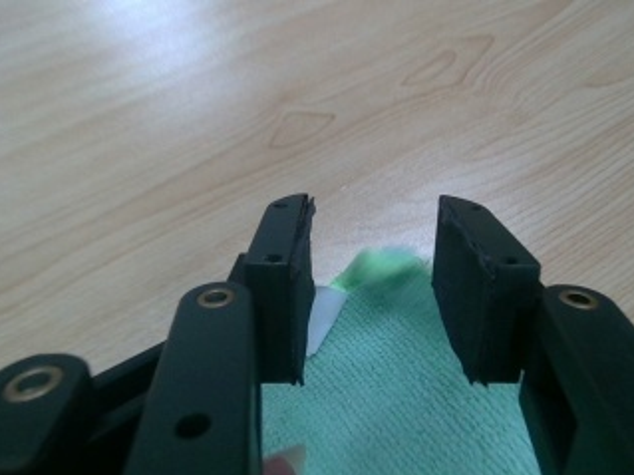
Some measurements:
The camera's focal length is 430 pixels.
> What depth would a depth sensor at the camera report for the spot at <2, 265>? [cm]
about 15.0 cm
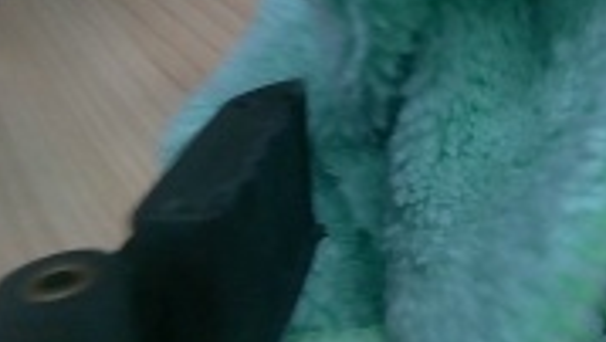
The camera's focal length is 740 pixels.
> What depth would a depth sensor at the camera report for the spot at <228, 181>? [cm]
about 7.6 cm
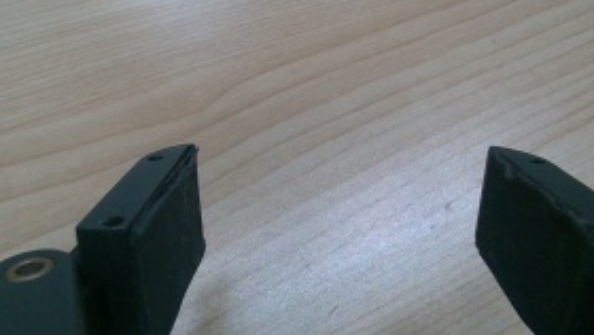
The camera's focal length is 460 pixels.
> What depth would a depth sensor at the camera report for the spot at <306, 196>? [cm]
about 14.3 cm
